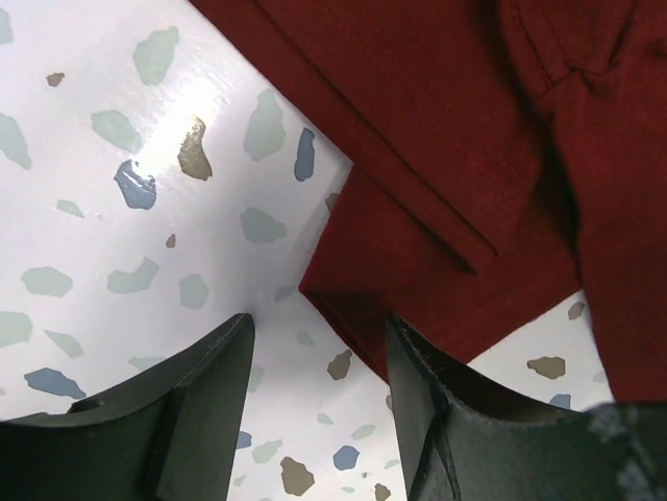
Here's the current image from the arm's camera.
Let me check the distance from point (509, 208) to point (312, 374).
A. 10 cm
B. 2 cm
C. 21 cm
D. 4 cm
A

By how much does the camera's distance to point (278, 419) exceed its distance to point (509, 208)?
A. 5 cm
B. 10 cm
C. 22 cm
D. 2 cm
A

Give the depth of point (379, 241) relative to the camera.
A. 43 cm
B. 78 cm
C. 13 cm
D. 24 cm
C

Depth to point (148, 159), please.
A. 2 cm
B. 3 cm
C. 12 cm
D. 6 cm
C

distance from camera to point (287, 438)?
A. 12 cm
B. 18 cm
B

